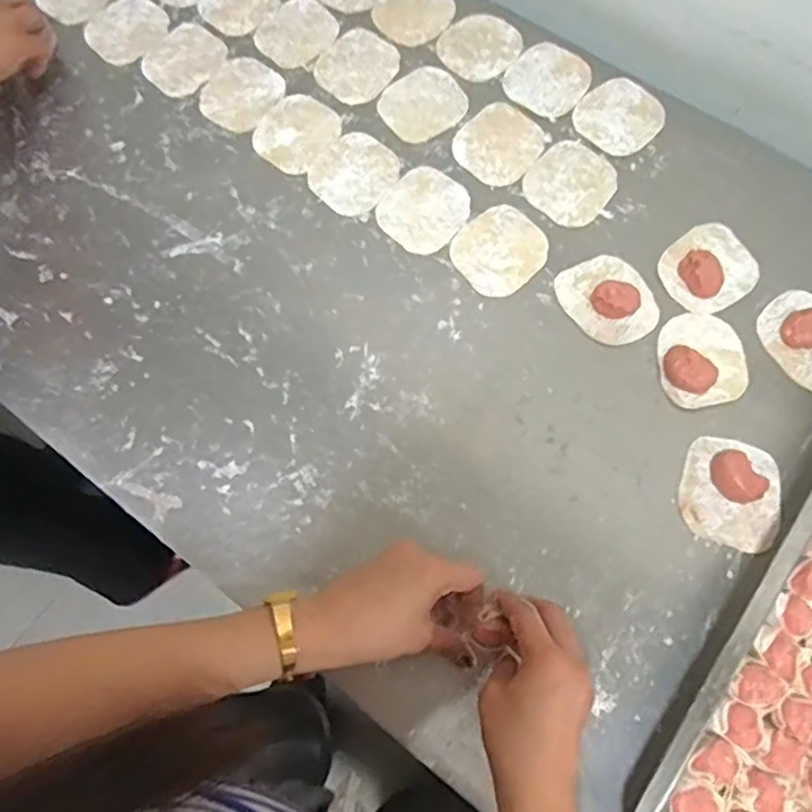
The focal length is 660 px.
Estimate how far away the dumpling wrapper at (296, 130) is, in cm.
63.6
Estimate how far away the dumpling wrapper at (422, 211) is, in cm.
60.2
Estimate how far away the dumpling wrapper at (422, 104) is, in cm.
64.1
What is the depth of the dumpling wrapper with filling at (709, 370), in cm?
54.1
